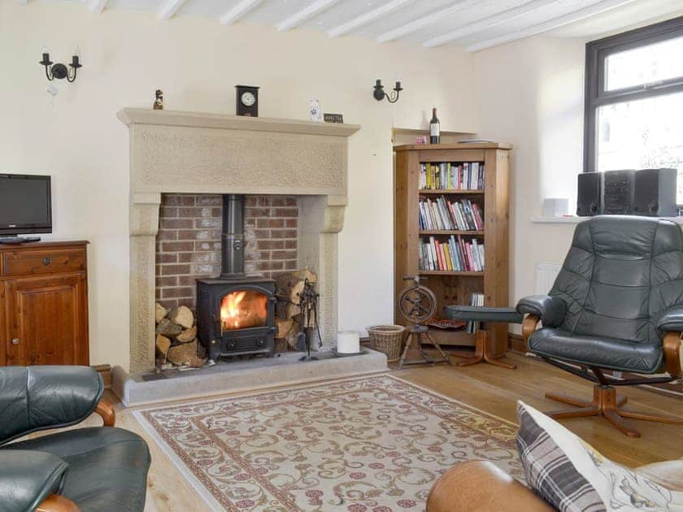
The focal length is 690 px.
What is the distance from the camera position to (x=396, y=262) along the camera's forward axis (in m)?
5.54

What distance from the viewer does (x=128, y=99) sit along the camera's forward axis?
4.46 m

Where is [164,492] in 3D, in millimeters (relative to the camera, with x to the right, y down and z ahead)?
(-728, 976, 2844)

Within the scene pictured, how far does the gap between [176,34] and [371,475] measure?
315cm

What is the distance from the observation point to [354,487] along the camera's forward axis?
291 centimetres

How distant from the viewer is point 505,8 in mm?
4531

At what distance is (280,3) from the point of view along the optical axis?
4.41 meters

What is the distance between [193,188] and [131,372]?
1267mm

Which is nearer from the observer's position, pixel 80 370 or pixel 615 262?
pixel 80 370

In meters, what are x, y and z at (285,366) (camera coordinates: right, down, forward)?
(-0.37, 0.74, 4.63)

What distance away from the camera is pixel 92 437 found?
2092 mm

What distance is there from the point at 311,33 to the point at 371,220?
1.47m

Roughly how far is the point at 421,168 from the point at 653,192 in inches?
70.3

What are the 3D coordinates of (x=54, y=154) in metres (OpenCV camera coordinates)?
(-1.77, -0.63, 4.26)

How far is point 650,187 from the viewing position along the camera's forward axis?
14.1 ft

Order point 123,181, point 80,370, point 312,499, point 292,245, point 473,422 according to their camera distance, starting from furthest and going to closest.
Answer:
point 292,245 → point 123,181 → point 473,422 → point 312,499 → point 80,370

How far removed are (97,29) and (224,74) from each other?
2.81 ft

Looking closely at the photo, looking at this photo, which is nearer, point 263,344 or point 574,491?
point 574,491

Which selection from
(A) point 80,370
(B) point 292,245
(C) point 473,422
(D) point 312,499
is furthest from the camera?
(B) point 292,245

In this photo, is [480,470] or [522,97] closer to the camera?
[480,470]

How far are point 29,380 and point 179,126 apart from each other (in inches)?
101

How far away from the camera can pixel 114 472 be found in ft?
5.95

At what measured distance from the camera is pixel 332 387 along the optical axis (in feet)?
14.8
